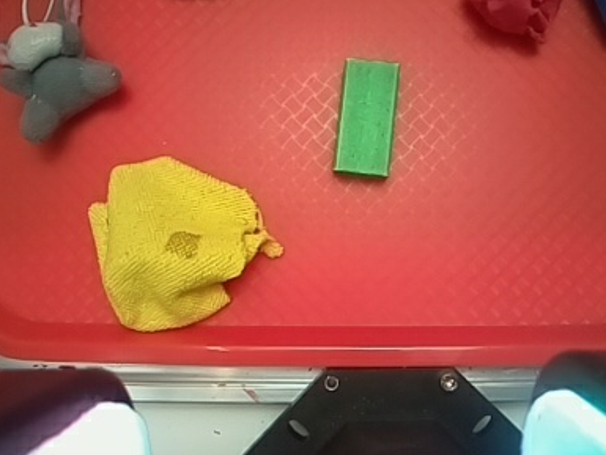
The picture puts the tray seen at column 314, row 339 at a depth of 27.2 centimeters.
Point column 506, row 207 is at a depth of 28.0 centimeters.
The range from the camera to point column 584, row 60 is 28.2 centimeters.
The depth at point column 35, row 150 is 29.5 centimeters.
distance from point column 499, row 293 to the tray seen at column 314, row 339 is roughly 10.3 centimeters
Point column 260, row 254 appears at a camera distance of 28.4 centimeters.
